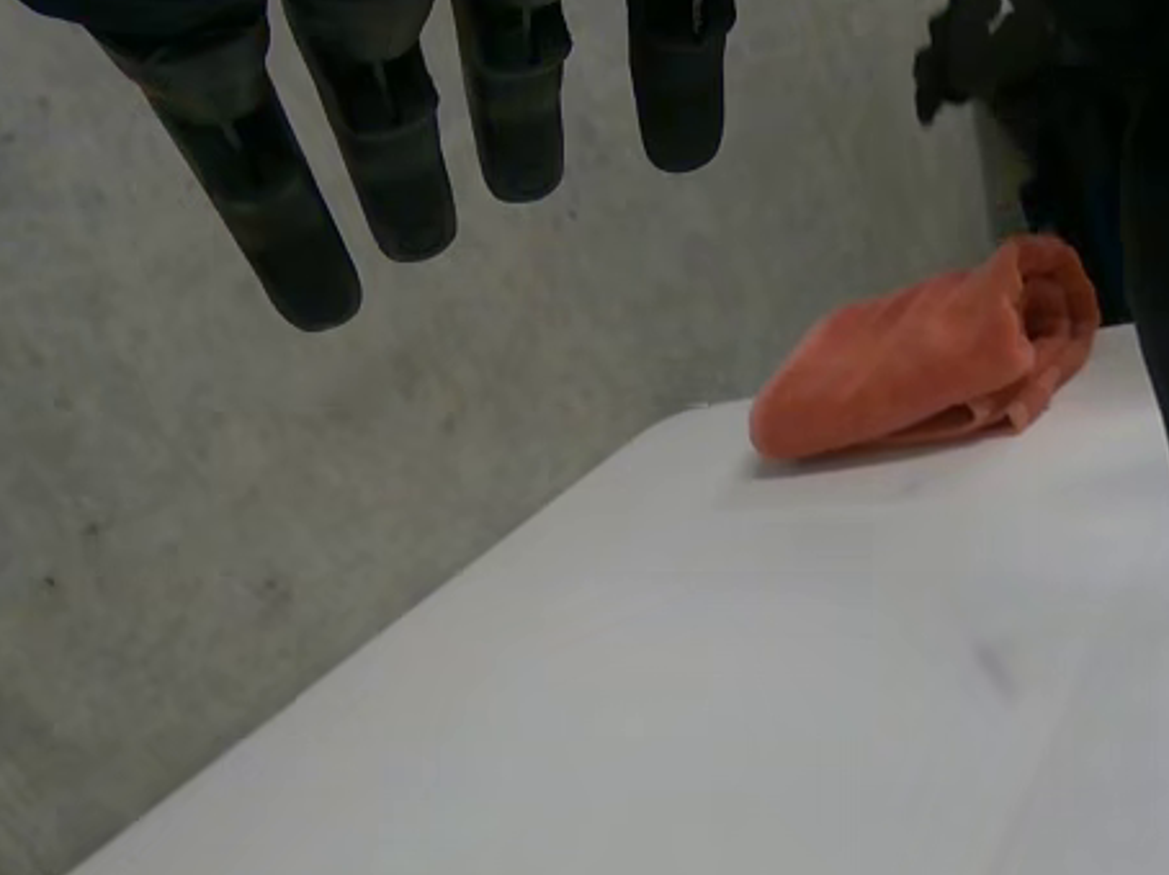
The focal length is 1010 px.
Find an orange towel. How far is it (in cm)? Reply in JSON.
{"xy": [961, 356], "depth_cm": 60.5}
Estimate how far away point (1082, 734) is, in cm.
36.7
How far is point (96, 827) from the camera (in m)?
0.614
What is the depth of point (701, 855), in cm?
38.6
